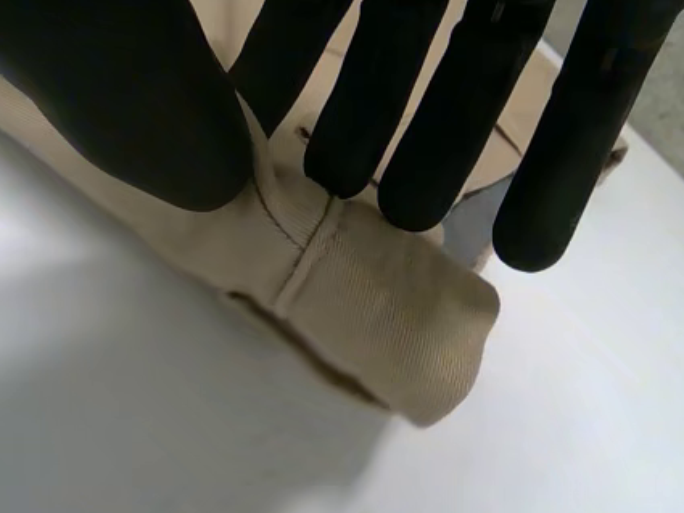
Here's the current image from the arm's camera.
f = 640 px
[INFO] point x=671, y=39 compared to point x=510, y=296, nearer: point x=510, y=296
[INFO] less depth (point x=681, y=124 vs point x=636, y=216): point x=636, y=216
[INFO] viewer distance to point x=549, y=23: 62.1cm
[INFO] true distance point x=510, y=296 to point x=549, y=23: 36.8cm
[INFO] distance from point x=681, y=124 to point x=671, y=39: 7.7cm
